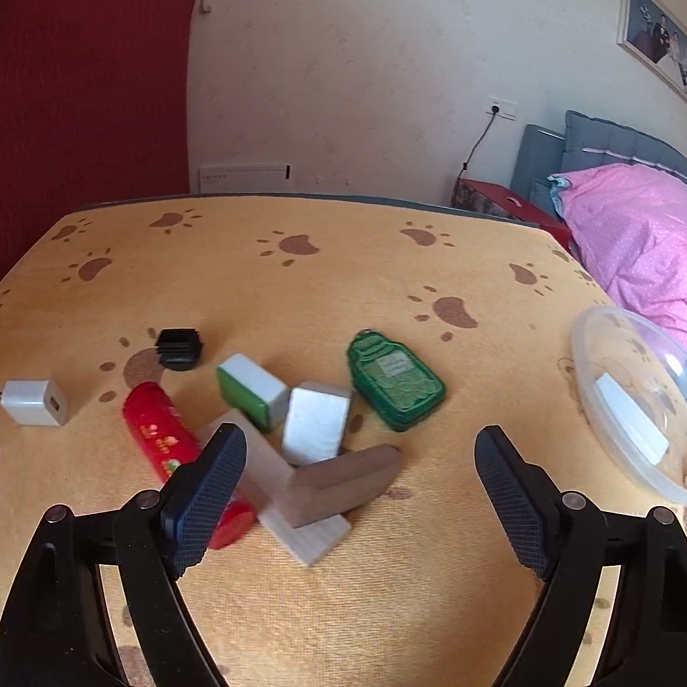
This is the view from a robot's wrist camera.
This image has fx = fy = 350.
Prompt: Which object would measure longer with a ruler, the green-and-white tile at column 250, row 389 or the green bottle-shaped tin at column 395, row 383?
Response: The green bottle-shaped tin

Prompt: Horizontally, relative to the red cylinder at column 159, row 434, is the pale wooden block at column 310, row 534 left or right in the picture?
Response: Right

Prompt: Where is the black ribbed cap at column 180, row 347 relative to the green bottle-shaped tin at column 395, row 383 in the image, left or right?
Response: Left

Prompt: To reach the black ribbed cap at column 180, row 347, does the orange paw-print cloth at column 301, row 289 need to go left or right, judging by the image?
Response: Left

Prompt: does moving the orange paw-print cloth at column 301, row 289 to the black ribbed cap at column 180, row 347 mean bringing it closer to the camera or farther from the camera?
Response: Closer

